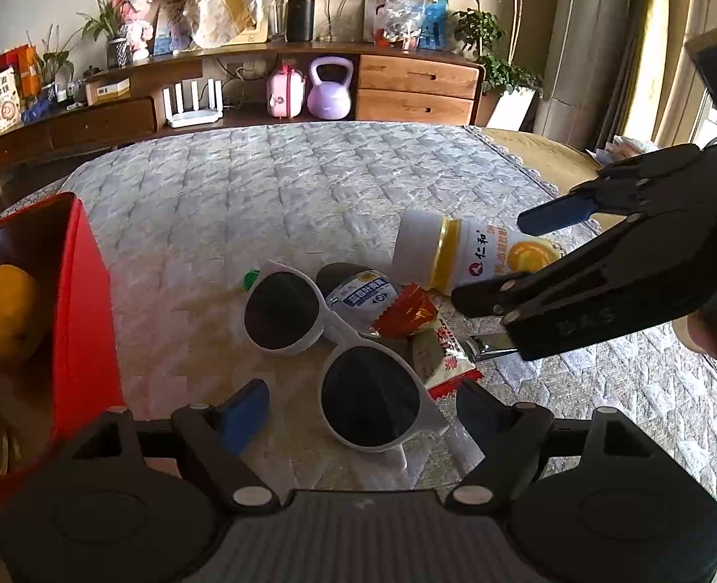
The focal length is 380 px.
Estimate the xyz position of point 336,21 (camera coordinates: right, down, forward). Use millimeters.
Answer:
(-105, -1248, 1409)

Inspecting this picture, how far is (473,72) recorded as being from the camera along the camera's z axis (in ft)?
4.304

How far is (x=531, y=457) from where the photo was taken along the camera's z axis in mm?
72

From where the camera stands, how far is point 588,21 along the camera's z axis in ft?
3.515

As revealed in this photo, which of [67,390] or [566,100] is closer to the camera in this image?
[67,390]

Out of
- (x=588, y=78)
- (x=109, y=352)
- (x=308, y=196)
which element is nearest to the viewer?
(x=109, y=352)

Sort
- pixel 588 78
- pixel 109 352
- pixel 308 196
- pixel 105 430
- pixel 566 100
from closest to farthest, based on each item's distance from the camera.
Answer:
pixel 105 430 < pixel 109 352 < pixel 308 196 < pixel 588 78 < pixel 566 100

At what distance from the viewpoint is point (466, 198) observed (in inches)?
12.52

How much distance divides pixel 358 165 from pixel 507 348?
23.6 cm

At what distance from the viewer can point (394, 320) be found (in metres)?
0.176

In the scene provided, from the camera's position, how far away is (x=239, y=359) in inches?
6.95

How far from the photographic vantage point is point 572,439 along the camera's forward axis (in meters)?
0.085

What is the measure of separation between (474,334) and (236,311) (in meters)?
0.131

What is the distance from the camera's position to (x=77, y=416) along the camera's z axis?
0.292 feet

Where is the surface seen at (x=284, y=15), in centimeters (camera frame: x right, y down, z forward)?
(-32.8, -121.2, 130.0)

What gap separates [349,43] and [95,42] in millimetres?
1255

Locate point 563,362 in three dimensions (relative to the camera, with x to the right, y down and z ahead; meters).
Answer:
(0.116, 0.040, 0.187)

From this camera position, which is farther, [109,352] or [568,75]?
[568,75]

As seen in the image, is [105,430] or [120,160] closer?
[105,430]

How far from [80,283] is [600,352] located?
0.934ft

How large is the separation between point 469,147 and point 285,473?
41.3 cm

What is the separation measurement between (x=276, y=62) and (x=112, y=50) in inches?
30.99

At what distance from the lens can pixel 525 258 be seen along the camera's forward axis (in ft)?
0.608
